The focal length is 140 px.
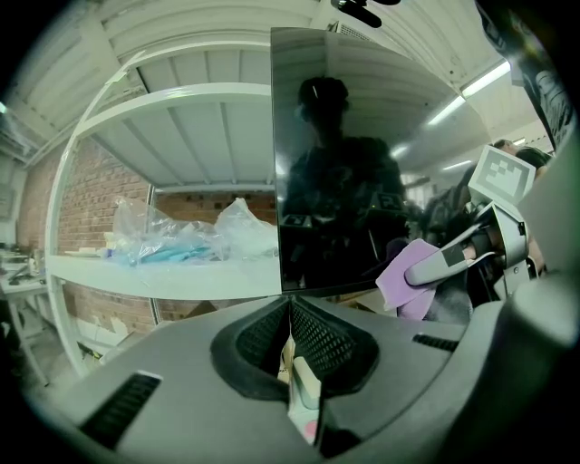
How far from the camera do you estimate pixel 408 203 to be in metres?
0.170

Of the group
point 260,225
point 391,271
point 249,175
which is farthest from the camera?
point 249,175

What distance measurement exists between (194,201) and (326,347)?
1.073m

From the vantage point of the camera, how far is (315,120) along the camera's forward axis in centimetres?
17.0

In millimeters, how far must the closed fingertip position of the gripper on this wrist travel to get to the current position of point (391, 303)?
122

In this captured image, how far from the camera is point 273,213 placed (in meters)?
0.982

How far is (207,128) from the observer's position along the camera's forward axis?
0.373 metres

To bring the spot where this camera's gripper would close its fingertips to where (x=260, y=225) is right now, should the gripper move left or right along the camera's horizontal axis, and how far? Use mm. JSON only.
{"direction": "left", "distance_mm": 74}

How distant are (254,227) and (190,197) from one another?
32.81 inches

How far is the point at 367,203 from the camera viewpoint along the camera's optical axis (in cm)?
17.2

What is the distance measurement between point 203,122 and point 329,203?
49.5cm

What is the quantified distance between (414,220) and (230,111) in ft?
1.756

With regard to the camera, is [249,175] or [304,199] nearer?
[304,199]

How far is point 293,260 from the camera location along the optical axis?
0.167m

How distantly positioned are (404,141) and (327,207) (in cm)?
20.1

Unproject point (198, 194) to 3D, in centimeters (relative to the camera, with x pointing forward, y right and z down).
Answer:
(85.6, -63.6, -24.8)

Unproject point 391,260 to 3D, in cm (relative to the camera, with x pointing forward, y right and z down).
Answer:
(17.4, 15.4, 4.7)

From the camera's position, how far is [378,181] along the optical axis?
0.563 feet

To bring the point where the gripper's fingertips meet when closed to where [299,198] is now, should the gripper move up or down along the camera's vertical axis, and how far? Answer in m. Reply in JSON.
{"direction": "up", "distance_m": 0.091}

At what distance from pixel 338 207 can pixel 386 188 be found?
8.4 cm

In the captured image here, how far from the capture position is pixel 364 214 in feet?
0.564

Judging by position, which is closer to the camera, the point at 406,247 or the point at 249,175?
the point at 406,247

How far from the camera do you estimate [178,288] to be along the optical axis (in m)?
0.168

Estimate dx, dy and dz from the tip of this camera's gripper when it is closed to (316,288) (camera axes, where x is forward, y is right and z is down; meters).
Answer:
(0.059, 0.029, 0.024)

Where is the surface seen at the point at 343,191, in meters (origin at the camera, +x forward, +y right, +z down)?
(0.171, 0.073, -0.050)

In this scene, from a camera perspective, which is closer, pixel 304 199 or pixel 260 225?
pixel 304 199

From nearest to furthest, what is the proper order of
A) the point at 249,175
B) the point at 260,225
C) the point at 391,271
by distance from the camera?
the point at 391,271 → the point at 260,225 → the point at 249,175
